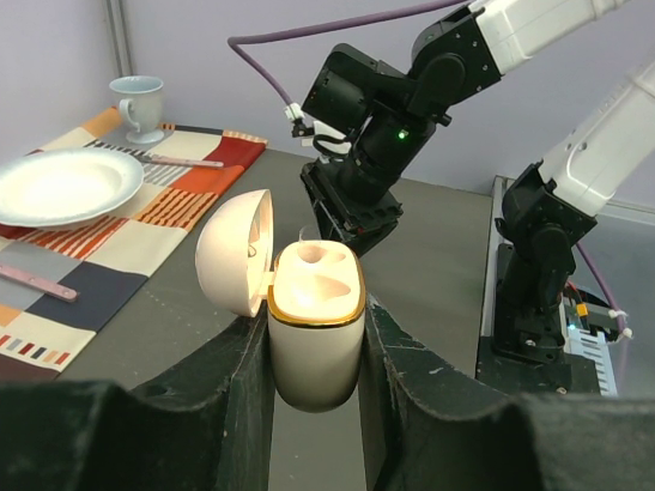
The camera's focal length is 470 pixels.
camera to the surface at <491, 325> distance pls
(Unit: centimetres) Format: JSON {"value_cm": 51.5}
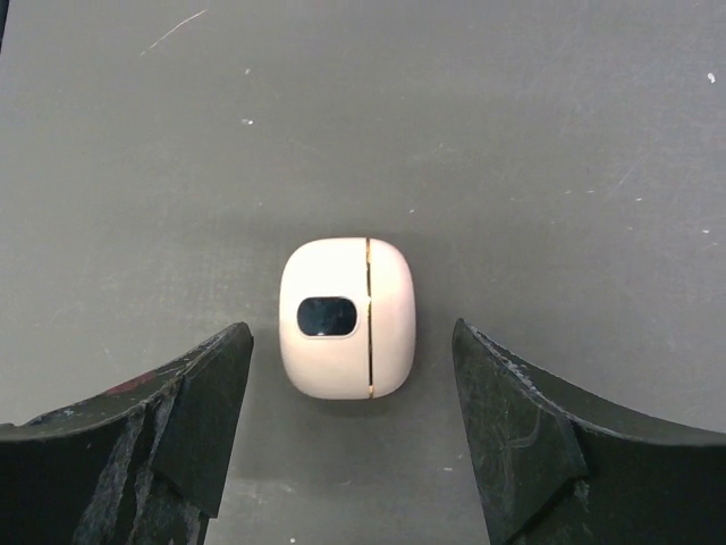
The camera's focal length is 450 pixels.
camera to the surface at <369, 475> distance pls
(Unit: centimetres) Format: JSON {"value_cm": 15.6}
